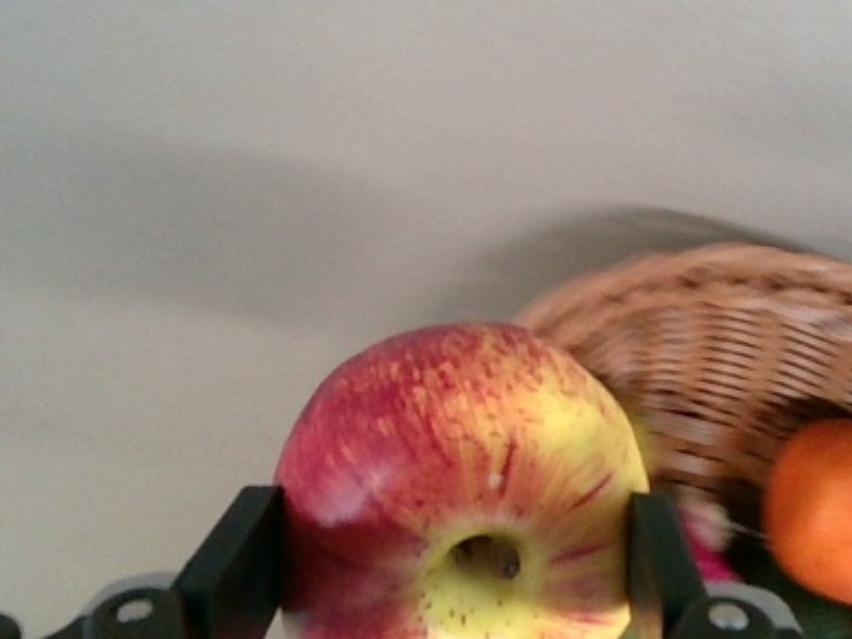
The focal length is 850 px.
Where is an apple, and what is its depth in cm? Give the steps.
Location: (460, 472)
Opposite edges: (287, 533), (626, 515)
Apparent span = √((626 - 287)² + (533 - 515)²) = 339 px
Actual span ≈ 6.0 cm
Distance from the camera = focal length · actual span / apparent span = 850 · 6.0 / 339 = 15.0 cm
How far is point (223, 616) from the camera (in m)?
0.124
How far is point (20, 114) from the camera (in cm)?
35.5
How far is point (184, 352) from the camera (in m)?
0.386
